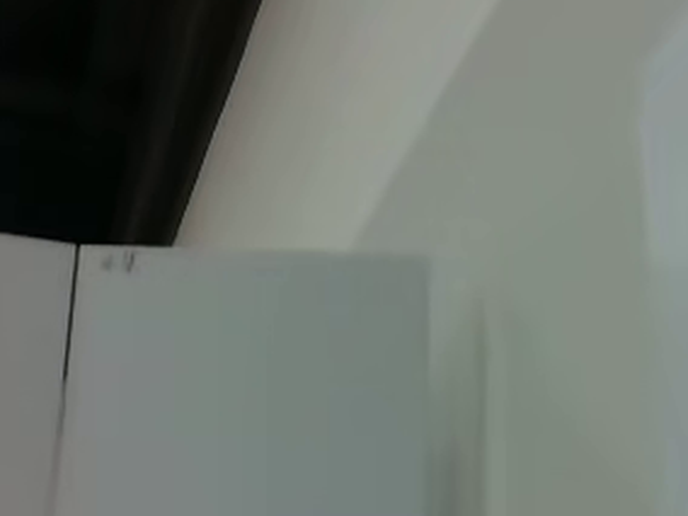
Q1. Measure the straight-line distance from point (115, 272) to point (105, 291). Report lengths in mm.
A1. 23 millimeters

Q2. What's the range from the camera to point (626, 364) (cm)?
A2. 103.7 centimeters

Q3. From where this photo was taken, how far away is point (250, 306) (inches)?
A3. 57.4 inches

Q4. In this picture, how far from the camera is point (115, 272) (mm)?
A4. 1485 millimeters

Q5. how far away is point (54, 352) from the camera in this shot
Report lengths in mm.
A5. 1445 millimeters

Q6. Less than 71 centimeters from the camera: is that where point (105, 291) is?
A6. No

